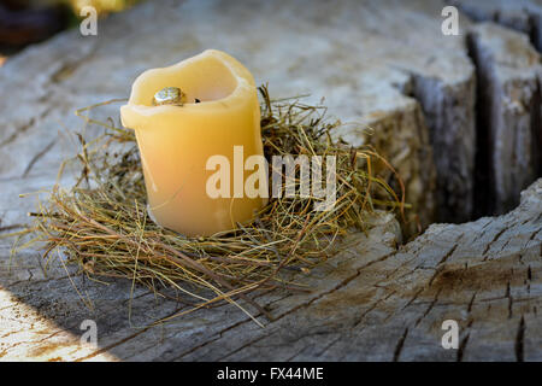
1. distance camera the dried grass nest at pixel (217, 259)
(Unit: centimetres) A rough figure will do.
Close to 47 cm.
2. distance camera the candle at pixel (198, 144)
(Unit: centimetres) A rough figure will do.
Close to 49 cm.
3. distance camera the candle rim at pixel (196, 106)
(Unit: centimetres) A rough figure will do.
Close to 48 cm.
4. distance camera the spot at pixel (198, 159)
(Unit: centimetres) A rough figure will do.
Close to 49 cm.
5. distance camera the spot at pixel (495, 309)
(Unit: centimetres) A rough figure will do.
Close to 42 cm.
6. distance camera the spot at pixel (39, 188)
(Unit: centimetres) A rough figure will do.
Close to 61 cm.
